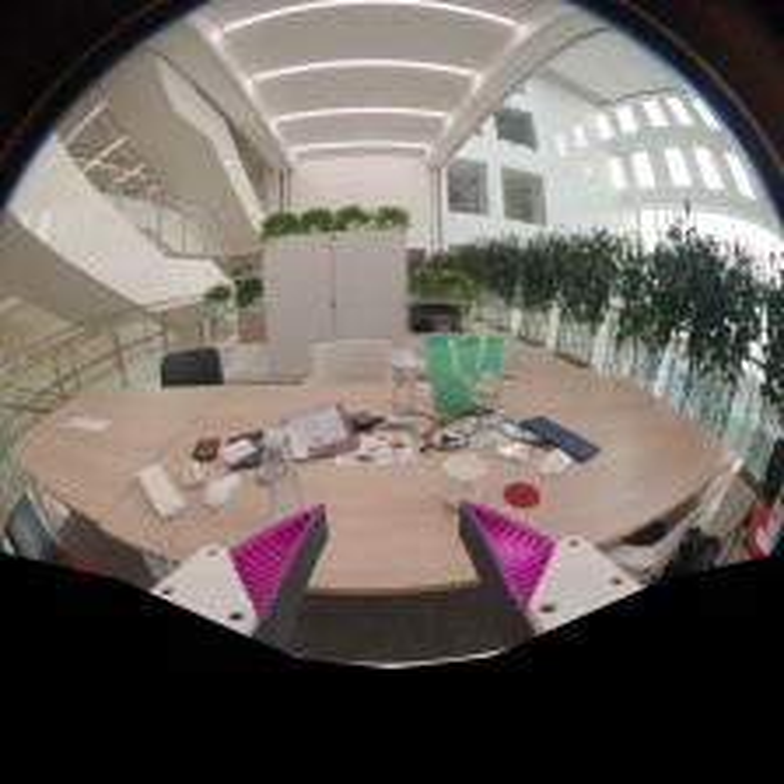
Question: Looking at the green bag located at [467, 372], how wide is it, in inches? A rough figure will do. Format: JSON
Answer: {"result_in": 9}

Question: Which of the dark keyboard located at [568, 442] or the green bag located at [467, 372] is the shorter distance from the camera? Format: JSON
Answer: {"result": "dark keyboard"}

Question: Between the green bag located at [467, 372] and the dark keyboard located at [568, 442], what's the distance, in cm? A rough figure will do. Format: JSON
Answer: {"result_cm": 41}

